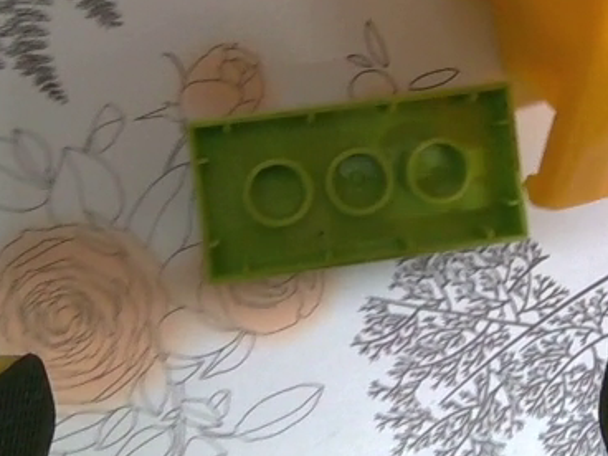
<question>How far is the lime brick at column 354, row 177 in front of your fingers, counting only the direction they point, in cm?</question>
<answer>Around 4.2 cm to go.</answer>
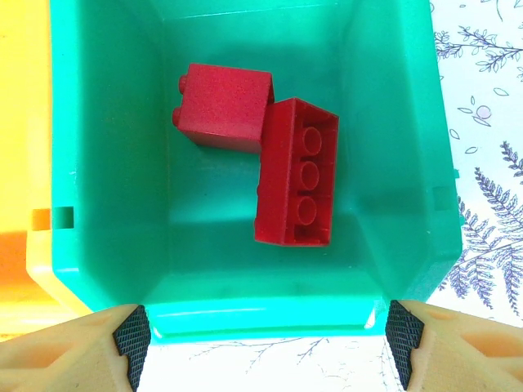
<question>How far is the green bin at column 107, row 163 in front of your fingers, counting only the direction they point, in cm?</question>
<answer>Around 4.0 cm to go.</answer>
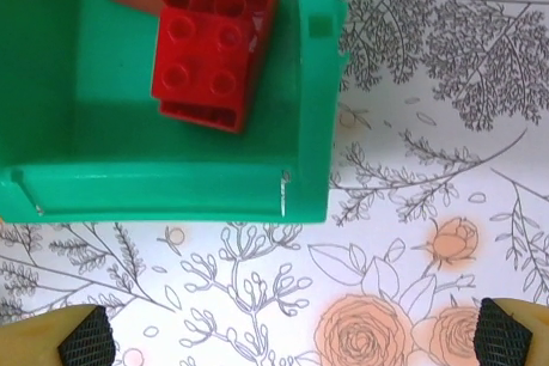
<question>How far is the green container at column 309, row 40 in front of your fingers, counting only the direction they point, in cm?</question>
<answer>Around 5.6 cm to go.</answer>
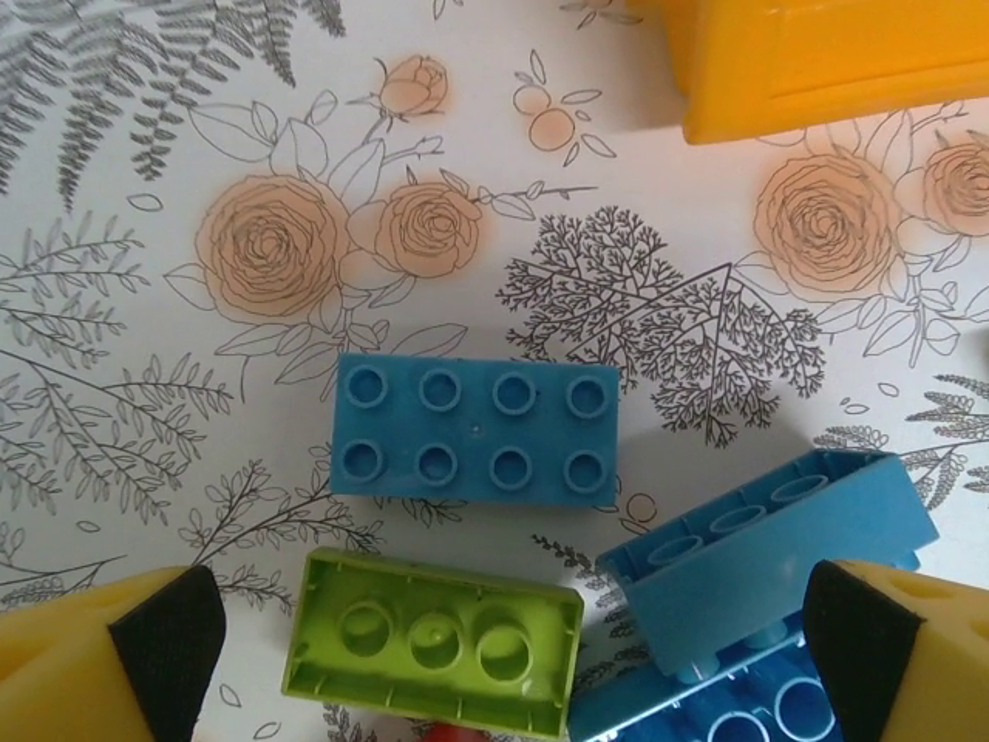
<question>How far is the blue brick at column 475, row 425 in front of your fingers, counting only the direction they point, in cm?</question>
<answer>Around 4.4 cm to go.</answer>
